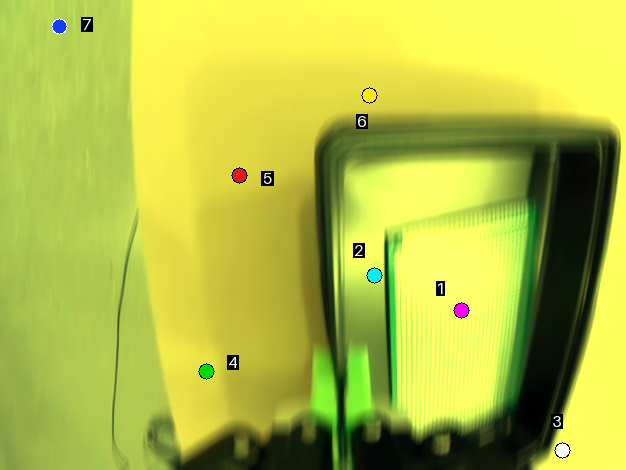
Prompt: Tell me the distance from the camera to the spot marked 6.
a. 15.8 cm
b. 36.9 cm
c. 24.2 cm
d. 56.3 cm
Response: a. 15.8 cm

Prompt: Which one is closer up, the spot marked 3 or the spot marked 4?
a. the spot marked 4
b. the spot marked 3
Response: a. the spot marked 4

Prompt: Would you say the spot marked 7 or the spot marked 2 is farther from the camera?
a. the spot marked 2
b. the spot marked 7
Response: b. the spot marked 7

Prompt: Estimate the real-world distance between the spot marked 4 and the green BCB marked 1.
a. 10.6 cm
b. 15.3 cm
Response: a. 10.6 cm

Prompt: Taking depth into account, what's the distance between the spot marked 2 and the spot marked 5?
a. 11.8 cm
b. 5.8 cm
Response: b. 5.8 cm

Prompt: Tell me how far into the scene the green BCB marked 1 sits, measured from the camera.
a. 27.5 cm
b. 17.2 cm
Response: b. 17.2 cm

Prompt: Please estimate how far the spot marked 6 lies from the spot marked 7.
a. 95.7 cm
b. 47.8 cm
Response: a. 95.7 cm

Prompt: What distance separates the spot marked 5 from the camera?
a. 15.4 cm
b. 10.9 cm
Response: a. 15.4 cm

